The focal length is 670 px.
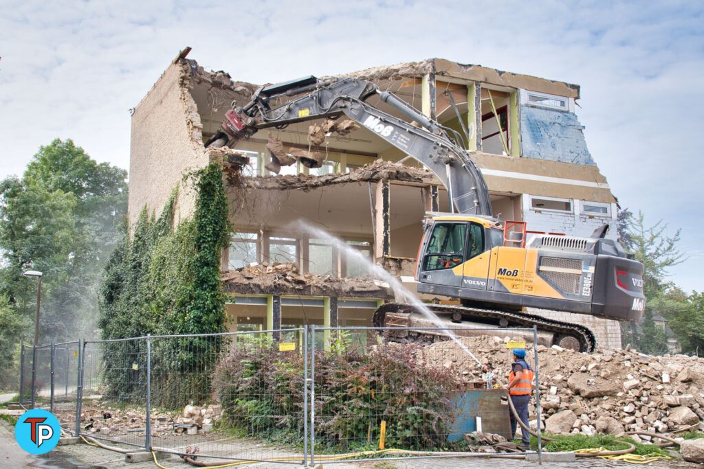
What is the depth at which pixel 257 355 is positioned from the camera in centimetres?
1087

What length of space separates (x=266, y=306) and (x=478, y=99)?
10.3 metres

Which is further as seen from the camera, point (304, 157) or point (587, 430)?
point (304, 157)

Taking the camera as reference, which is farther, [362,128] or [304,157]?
[362,128]

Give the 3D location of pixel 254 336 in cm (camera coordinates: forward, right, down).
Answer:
(1217, -176, 184)

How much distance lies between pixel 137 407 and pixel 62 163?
46.4 metres

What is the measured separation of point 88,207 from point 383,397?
47802mm

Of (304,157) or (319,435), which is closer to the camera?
(319,435)

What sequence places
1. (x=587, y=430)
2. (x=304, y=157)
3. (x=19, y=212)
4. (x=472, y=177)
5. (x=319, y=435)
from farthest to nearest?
(x=19, y=212) > (x=304, y=157) > (x=472, y=177) > (x=587, y=430) > (x=319, y=435)

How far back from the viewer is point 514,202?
24031 mm

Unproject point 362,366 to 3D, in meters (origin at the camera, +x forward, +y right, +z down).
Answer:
(9.94, 0.16, 1.95)

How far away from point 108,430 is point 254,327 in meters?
16.4

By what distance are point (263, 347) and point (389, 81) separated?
1479cm

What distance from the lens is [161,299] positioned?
744 inches

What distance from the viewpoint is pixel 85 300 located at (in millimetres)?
43312

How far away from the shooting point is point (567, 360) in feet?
44.2

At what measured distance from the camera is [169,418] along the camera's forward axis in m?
11.8

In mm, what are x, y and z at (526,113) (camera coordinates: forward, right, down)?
(24062, 6249, -4321)

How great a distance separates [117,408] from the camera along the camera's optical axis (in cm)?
1280

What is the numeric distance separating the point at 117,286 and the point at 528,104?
15.8m

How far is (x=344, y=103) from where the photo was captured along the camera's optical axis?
67.5 ft

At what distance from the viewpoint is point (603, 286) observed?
14289 mm

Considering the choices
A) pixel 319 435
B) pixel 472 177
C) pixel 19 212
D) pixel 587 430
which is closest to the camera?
pixel 319 435
